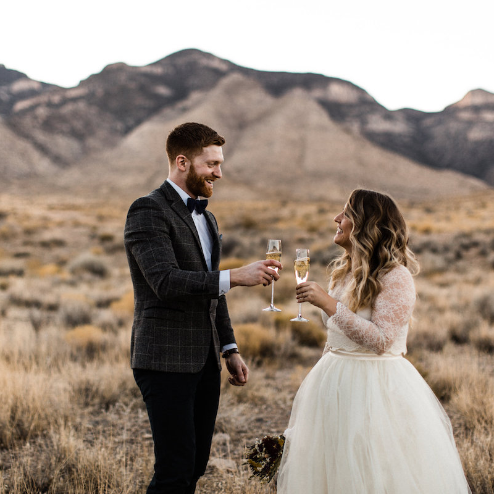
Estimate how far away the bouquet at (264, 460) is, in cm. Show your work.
Opposite edges: (267, 434), (267, 481)
True size ≈ 27.8 cm
Size in the image = 481 - 434 = 47 px
Focal length ≈ 460 px
Distance = focal length * true size / size in the image = 460 * 27.8 / 47 = 272.1 cm
